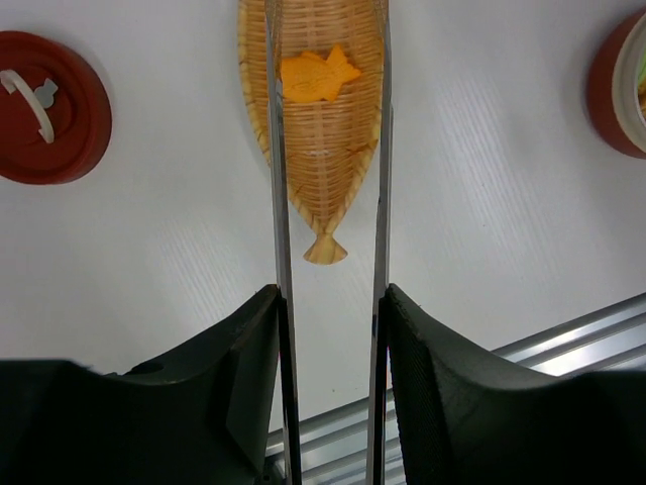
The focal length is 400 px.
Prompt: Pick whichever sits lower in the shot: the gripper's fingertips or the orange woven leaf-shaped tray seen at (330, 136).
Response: The gripper's fingertips

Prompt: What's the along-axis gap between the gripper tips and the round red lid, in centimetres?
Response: About 19.5 cm

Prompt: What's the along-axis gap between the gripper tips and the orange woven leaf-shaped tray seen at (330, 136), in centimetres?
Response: About 18.3 cm

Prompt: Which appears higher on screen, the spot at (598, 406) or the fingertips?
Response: The fingertips

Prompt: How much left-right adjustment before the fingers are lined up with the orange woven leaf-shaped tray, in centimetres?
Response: 0.1 cm left

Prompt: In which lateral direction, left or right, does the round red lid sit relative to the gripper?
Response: Left

